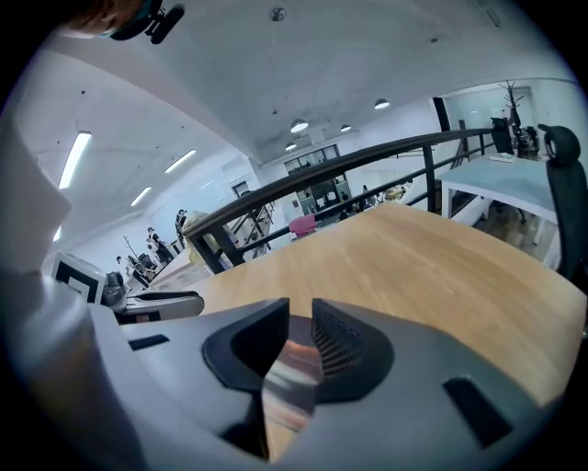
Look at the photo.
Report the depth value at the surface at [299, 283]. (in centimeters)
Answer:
The surface at [299, 283] sits about 36.7 centimeters away.
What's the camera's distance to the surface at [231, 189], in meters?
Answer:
It's roughly 4.441 meters from the lens.
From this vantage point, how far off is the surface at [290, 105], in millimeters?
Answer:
Looks like 3462 millimeters.
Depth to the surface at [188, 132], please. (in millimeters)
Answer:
About 2891 millimeters.
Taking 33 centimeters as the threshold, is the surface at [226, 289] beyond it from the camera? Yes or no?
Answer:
Yes
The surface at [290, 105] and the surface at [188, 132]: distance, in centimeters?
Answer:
321.8 centimeters
